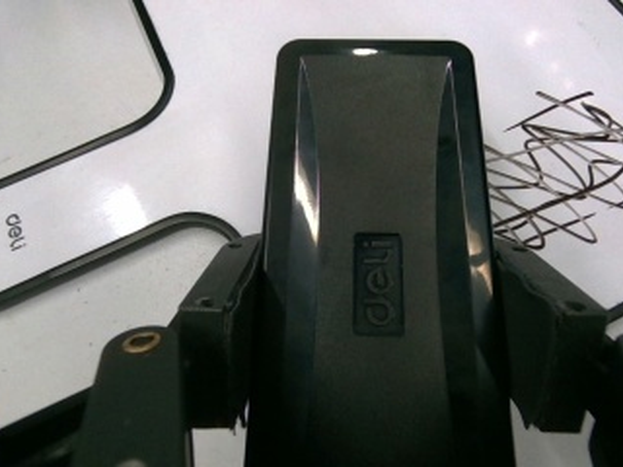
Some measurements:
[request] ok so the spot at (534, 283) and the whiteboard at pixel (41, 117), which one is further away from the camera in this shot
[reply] whiteboard at pixel (41, 117)
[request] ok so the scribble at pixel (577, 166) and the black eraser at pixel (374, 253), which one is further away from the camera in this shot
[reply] scribble
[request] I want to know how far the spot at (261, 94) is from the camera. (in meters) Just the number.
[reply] 0.150
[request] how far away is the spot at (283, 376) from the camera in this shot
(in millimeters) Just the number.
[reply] 70
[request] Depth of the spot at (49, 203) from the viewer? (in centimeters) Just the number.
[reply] 14.1
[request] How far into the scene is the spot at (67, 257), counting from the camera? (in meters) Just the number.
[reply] 0.134
